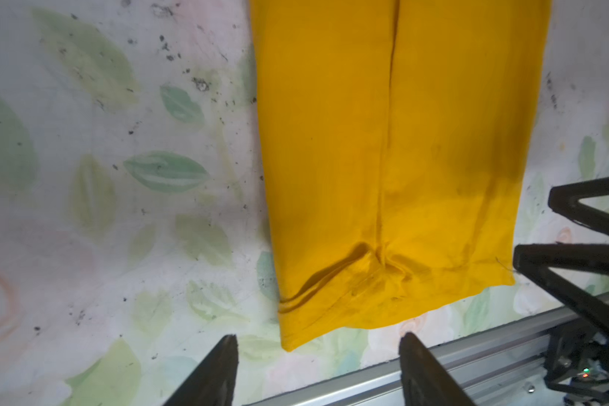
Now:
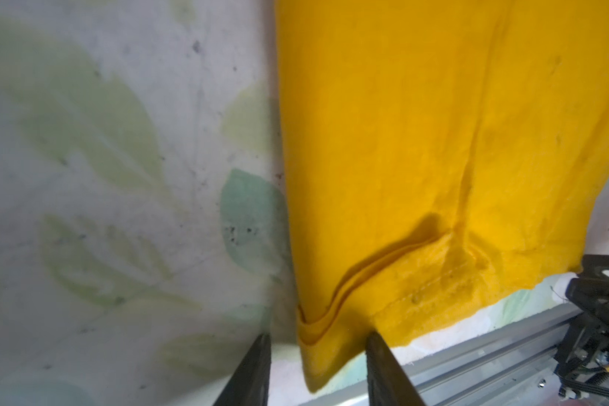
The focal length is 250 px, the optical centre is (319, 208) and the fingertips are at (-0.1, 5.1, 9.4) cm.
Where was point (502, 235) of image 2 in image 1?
[429, 257]
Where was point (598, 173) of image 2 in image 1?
[506, 210]
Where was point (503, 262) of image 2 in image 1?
[433, 276]
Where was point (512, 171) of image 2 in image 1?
[422, 214]
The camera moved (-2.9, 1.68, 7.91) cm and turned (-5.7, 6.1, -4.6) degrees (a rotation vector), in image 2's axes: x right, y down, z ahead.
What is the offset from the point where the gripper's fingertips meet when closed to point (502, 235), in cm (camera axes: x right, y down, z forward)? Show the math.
Match in image 1: (429, 257)
Lens distortion: small
Without the rotation = (429, 257) rotated by (5.7, -6.1, 4.6) degrees = (394, 237)
Parallax in x = 394 - 502 = -108 px
Pixels from centre = 394 - 319 = 75 px
Depth = (focal length · move right - pixels from centre · move ahead) / parallax = (250 · (-2.9) - 75 · 7.91) / (-108) = (-725 - 593.25) / (-108) = -1318.25 / (-108) = 12.2 cm
Right of the camera = (x - centre x) · depth / focal length = (502 - 319) · 12.2 / 250 = 8.9 cm
Down from the camera = (y - centre y) · depth / focal length = (235 - 208) · 12.2 / 250 = 1.3 cm
Offset = (right, down, depth) - fingertips = (8.9, 1.3, 12.2) - (-0.1, 5.1, 9.4) = (9.0, -3.8, 2.8) cm
Is that point where the fingertips would close? no
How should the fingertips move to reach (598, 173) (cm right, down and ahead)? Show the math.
Match in image 1: (506, 210)
Lens distortion: small
Without the rotation = (506, 210) rotated by (5.7, -6.1, 4.6) degrees = (468, 199)
Parallax in x = 468 - 598 = -130 px
Pixels from centre = 468 - 319 = 149 px
Depth = (focal length · move right - pixels from centre · move ahead) / parallax = (250 · (-2.9) - 149 · 7.91) / (-130) = (-725 - 1178.59) / (-130) = -1903.59 / (-130) = 14.6 cm
Right of the camera ≈ 16.4 cm
Down from the camera ≈ -1.9 cm
Offset = (right, down, depth) - fingertips = (16.4, -1.9, 14.6) - (-0.1, 5.1, 9.4) = (16.5, -7.0, 5.2) cm
Is that point where the fingertips would close? no
